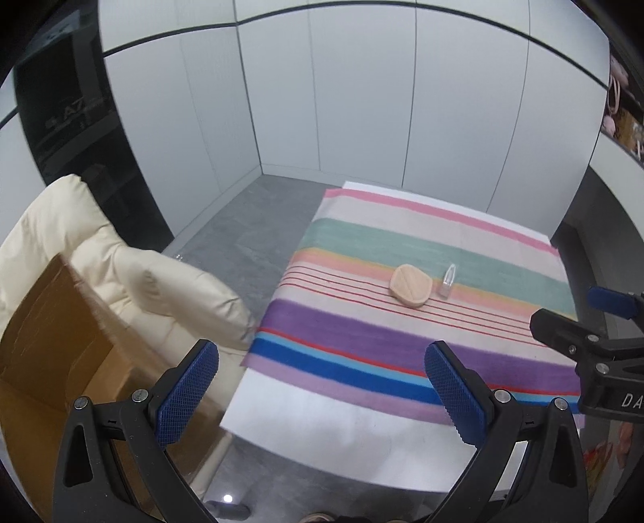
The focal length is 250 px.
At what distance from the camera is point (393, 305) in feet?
1.113

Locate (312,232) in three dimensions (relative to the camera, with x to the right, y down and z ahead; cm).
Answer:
(-1.3, -7.3, 45.0)

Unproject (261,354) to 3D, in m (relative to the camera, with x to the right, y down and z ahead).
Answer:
(-0.076, 0.107, 0.303)

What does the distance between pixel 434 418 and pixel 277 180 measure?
1484 millimetres

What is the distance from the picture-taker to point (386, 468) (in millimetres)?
204

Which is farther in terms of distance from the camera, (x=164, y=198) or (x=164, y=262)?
(x=164, y=198)

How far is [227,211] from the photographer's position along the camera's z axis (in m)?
1.282

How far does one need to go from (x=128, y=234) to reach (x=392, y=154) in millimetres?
1257

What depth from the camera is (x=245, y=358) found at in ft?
1.010

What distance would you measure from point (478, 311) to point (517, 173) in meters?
0.957

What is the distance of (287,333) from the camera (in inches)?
12.66

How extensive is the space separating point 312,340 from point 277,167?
53.96 inches

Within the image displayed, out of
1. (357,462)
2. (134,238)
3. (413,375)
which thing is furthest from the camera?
(134,238)

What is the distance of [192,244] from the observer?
44.60 inches

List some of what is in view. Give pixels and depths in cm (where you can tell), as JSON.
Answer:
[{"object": "open cardboard box", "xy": [44, 338]}, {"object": "cream armchair", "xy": [133, 278], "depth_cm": 33.8}]

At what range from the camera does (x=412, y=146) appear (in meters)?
0.985

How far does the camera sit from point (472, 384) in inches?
2.74

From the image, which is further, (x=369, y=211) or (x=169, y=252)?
(x=169, y=252)
